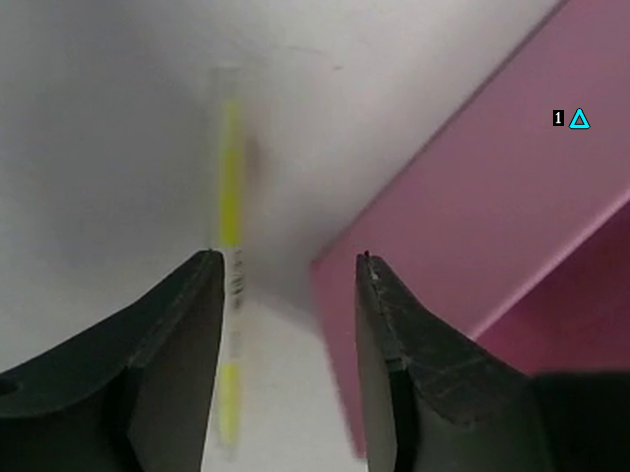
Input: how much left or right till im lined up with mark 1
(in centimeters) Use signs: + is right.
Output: 7
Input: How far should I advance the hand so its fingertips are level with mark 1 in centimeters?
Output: 4
